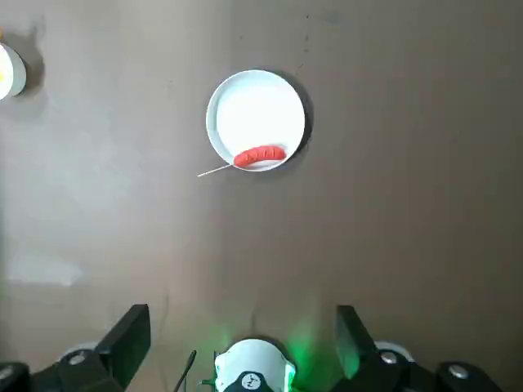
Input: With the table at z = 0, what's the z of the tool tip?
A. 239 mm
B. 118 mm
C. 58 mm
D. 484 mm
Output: D
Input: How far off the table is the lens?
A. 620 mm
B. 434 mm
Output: A
